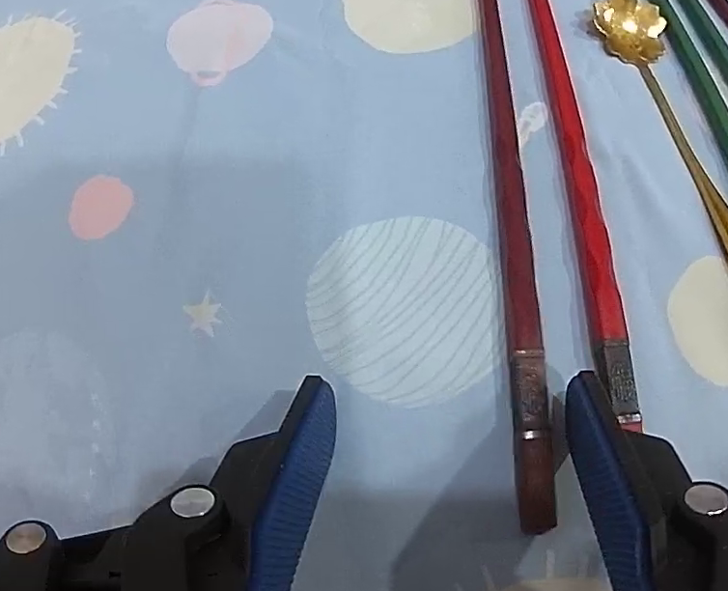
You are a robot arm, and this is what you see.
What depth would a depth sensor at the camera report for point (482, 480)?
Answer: 4.7 inches.
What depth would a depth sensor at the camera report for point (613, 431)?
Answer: 3.8 inches.
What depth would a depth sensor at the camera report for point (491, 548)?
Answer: 4.5 inches.
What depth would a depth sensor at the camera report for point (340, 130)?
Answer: 6.1 inches.
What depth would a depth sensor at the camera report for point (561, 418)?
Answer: 4.9 inches.
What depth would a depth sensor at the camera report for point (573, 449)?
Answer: 4.5 inches.
